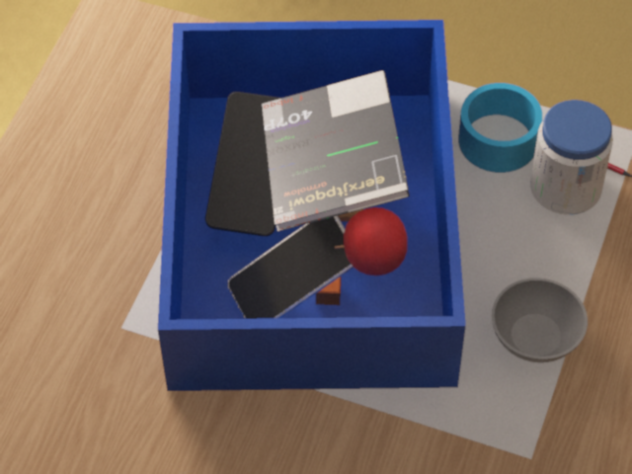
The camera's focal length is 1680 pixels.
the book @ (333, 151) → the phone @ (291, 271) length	13 centimeters
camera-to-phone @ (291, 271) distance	175 centimeters
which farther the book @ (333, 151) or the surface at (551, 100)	the surface at (551, 100)
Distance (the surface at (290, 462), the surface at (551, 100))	162 centimeters
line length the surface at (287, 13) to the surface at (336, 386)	167 centimeters
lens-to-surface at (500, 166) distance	188 centimeters
